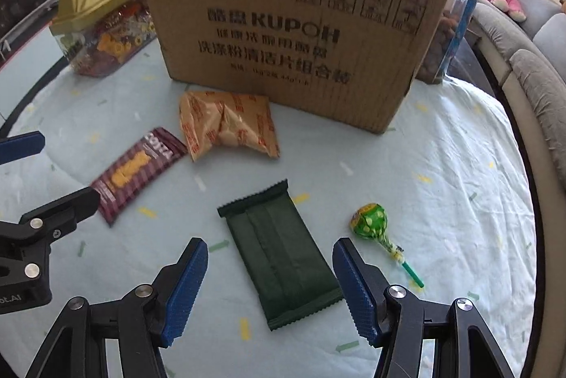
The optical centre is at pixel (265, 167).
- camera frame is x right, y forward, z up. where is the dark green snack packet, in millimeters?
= (15, 143, -66)
